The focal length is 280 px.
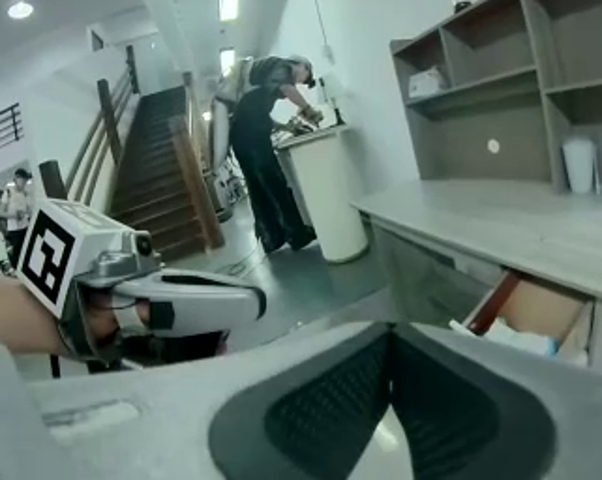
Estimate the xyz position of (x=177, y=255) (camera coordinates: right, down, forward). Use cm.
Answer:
(-123.5, 18.0, 293.9)

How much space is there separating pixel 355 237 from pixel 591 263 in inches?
54.20

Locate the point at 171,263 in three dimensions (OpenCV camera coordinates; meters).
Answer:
(-1.262, 0.249, 2.868)

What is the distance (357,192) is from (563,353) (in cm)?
193.3

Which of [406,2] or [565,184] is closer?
[565,184]

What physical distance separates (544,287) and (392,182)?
1.254 metres

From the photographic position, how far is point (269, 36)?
311.2 centimetres

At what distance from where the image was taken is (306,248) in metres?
2.148

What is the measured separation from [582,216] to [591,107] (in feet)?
1.030

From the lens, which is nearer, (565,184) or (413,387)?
(413,387)

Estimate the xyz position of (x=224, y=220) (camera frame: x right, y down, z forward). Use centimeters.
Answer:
(-103.5, -24.6, 395.1)

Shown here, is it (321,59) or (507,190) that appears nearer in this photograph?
(507,190)

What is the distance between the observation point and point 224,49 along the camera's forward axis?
3472mm

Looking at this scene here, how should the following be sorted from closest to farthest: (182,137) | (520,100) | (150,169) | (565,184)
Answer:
(565,184) < (520,100) < (182,137) < (150,169)

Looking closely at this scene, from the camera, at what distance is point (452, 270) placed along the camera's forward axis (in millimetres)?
1099

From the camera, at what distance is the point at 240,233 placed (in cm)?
307.4

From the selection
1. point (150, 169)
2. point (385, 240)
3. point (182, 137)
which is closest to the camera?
point (385, 240)

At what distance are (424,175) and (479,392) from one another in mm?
1167

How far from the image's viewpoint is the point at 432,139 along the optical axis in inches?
40.70

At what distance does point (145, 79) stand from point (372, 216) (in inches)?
211.33

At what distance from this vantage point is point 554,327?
14.71 inches

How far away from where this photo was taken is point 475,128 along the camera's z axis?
32.38 inches

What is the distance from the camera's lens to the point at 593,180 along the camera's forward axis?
1.425ft
